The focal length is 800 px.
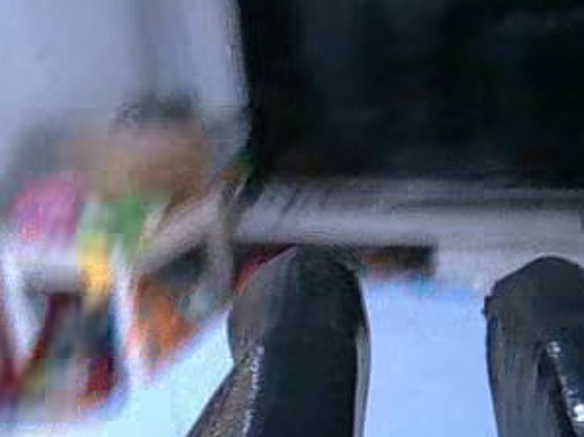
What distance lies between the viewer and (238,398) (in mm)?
69

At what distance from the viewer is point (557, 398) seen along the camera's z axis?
6.8 cm

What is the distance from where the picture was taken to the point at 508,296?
9.1cm

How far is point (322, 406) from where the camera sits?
6.8cm
